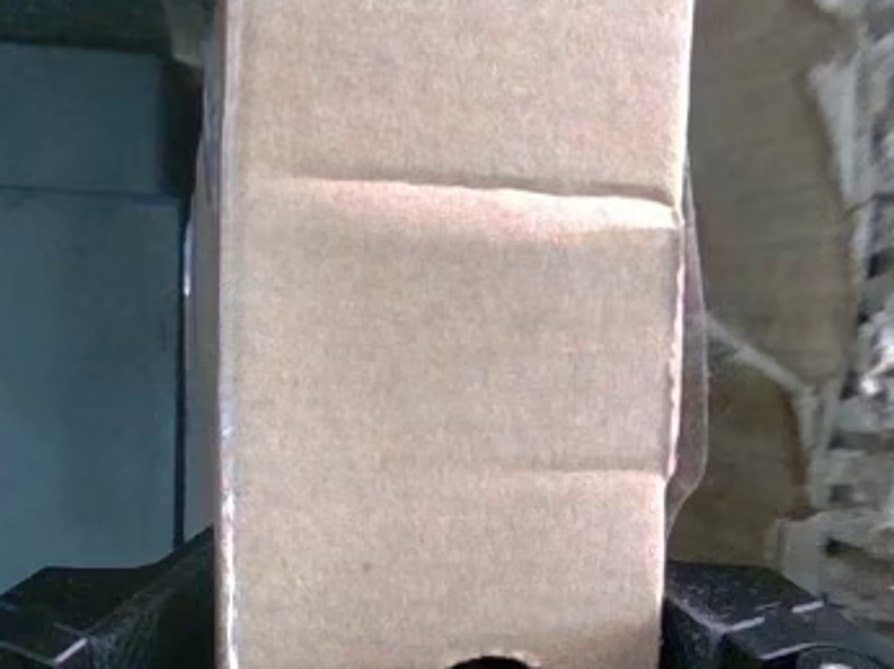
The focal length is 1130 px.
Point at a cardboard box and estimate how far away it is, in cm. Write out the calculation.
Position in the image: (435, 337)
Edges: (212, 449), (672, 462)
Size in the image = √((672 - 212)² + (462 - 449)²) = 460 px
Physical size ≈ 5.2 cm
Distance = focal length × physical size / size in the image = 1130 × 5.2 / 460 = 12.8 cm
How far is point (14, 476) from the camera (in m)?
0.352
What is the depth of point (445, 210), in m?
0.124
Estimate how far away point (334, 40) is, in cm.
12.1
